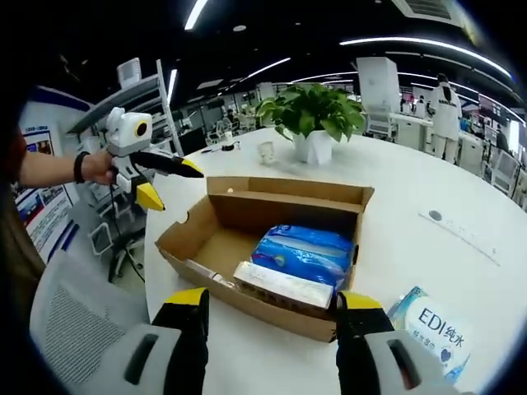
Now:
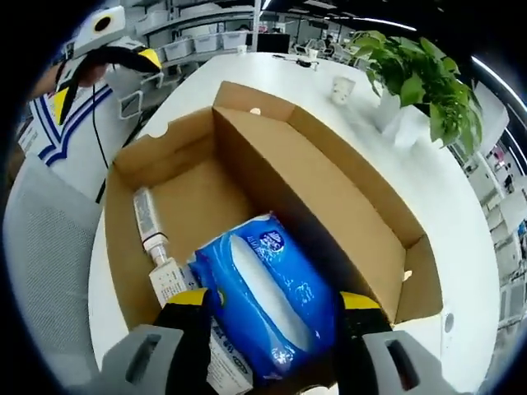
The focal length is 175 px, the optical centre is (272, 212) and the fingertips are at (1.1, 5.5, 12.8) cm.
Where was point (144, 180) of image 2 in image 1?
[185, 255]
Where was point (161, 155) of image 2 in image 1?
[192, 233]
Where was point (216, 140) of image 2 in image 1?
[217, 216]
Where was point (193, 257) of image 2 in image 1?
[250, 259]
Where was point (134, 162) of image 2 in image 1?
[175, 243]
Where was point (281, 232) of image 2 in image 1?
[287, 225]
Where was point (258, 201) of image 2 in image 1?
[264, 229]
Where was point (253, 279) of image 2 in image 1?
[289, 243]
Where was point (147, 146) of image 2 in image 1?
[181, 229]
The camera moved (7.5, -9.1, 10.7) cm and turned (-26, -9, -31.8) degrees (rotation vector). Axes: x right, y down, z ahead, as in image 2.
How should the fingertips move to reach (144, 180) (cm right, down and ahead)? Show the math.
Same point in image 1: (185, 255)
Lens distortion: too large to triangulate
Estimated depth ≈ 19.5 cm
Right of the camera ≈ -18.1 cm
Down from the camera ≈ -4.5 cm
From the fingertips = (right, down, depth) - fingertips = (-18.1, -4.5, 19.5) - (1.1, 5.5, 12.8) = (-19.2, -10.0, 6.7) cm
Between the fingers? no
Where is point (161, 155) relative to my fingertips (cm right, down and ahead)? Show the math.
Same point in image 1: (192, 233)
Lens distortion: too large to triangulate
Estimated depth ≈ 18.9 cm
Right of the camera ≈ -14.7 cm
Down from the camera ≈ -7.5 cm
From the fingertips = (right, down, depth) - fingertips = (-14.7, -7.5, 18.9) - (1.1, 5.5, 12.8) = (-15.8, -13.0, 6.1) cm
Between the fingers? no
